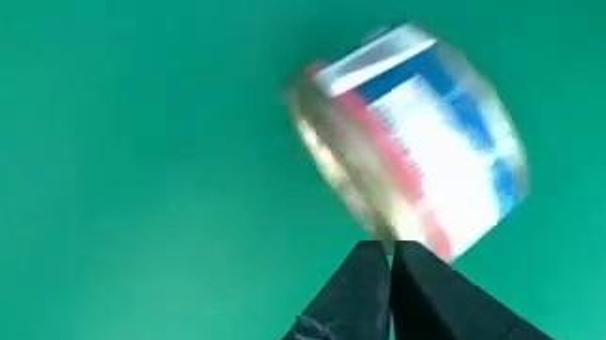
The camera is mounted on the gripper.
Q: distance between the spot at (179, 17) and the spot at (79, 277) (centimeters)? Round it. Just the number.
11

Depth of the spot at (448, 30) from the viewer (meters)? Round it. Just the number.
0.26

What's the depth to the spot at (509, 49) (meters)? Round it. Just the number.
0.26

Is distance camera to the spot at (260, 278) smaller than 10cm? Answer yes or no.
No.

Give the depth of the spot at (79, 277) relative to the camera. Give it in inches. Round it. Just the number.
10

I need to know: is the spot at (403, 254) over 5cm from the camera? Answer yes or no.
Yes.

